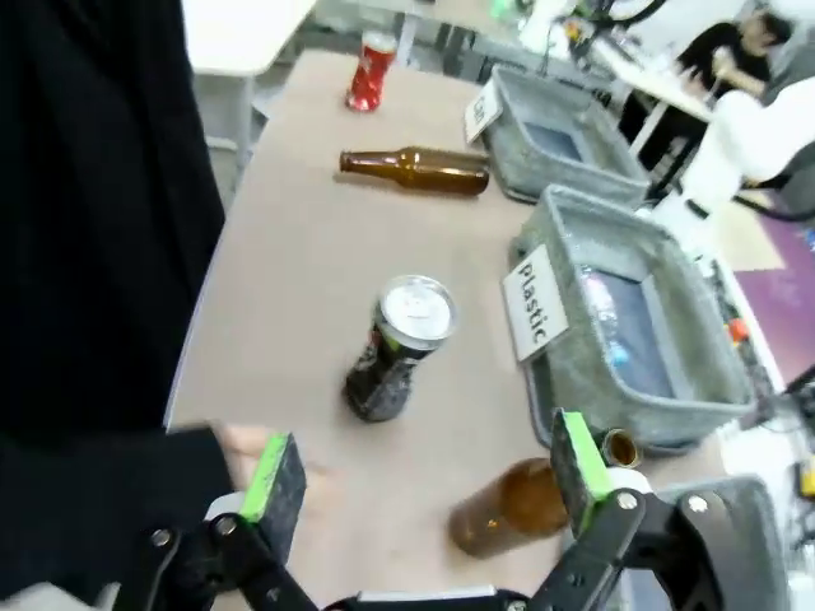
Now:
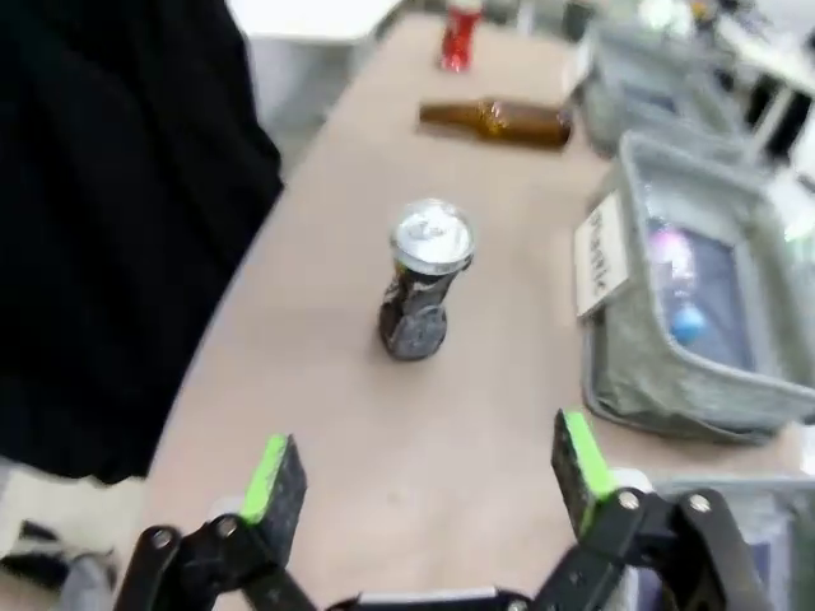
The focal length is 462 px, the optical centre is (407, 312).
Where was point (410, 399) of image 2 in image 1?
[385, 459]
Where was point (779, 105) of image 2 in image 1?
[654, 118]
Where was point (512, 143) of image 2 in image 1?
[430, 190]
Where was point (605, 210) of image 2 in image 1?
[536, 261]
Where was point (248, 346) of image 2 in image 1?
[212, 424]
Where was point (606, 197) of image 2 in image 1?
[536, 248]
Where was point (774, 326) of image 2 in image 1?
[684, 348]
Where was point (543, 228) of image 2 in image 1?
[472, 277]
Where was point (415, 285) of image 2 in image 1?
[407, 360]
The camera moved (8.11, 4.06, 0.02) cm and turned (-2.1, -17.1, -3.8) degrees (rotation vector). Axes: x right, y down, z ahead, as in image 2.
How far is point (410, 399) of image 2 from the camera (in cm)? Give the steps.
Match in image 1: (385, 459)
Lens distortion: small
Without the rotation = (385, 459) rotated by (2.1, 17.1, 3.8) degrees = (515, 447)
Shift in x = 515 − 410 = 105 px
Pixels from centre = 515 − 407 = 108 px
Depth = (focal length × move right − pixels from centre × move ahead) / shift = (462 × 8.11 − 108 × 0.02) / 105 = (3746.82 − 2.16) / 105 = 3744.66 / 105 = 35.7 cm
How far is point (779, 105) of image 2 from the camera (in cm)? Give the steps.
Match in image 1: (654, 118)
Lens distortion: too large to triangulate
Depth by eye ≈ 130.8 cm
